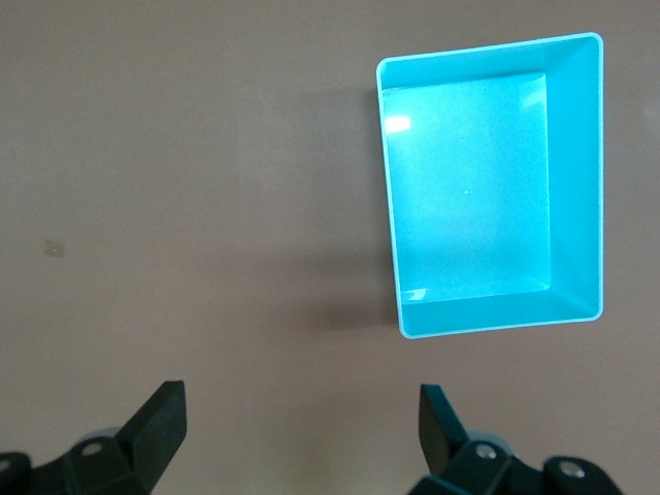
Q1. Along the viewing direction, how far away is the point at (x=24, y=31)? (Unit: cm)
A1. It's about 52.5 centimeters away.

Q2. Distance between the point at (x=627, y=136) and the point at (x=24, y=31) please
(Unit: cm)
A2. Best guess: 81.5 centimeters.

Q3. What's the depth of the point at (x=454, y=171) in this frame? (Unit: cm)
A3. Close to 54.3 centimeters.

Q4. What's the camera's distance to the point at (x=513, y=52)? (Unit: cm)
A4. Roughly 44.1 centimeters.

